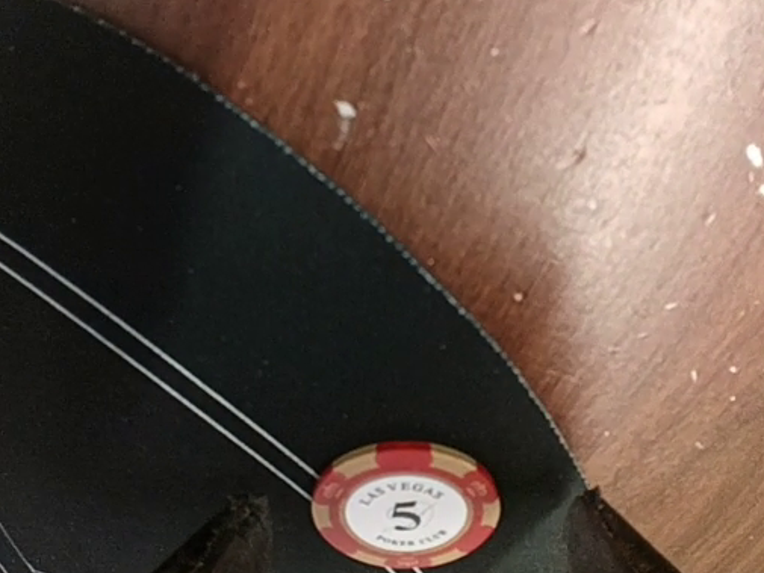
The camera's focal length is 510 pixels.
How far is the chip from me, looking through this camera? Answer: 9.6 centimeters.
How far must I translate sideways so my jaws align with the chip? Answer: Left by 0.4 centimeters.
